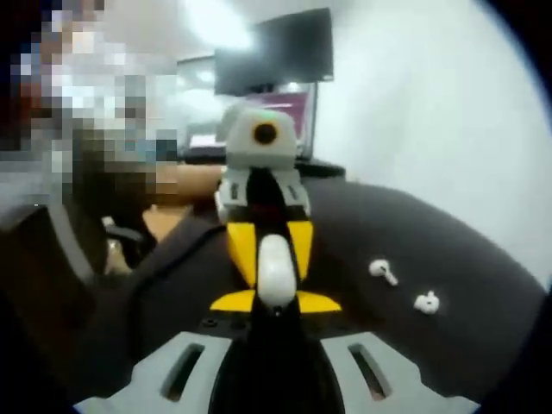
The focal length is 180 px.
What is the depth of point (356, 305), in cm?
11.4
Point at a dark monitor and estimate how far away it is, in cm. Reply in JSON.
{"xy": [276, 52], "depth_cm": 54.6}
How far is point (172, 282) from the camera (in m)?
0.12
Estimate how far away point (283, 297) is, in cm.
9.0
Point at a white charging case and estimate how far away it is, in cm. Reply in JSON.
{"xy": [276, 274], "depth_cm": 9.6}
